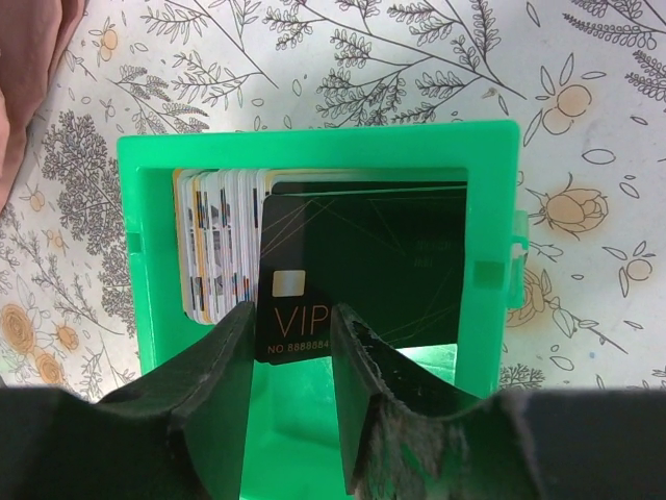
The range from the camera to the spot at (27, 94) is 10 inches.
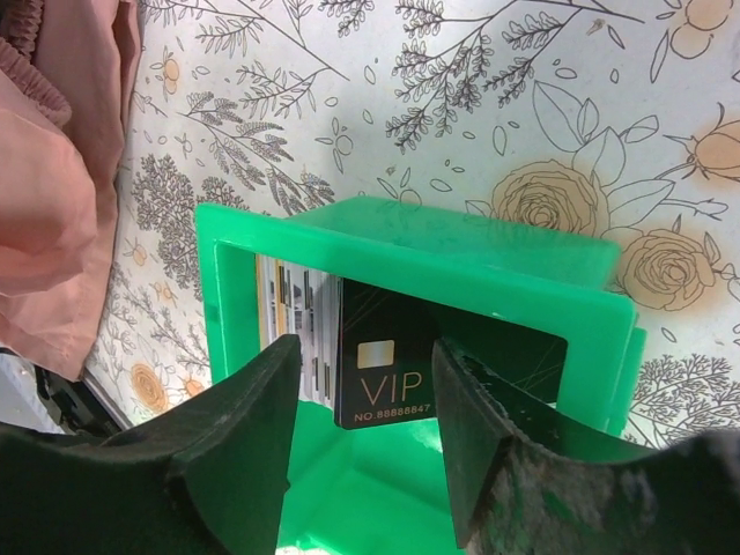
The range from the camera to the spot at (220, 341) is 6 inches.
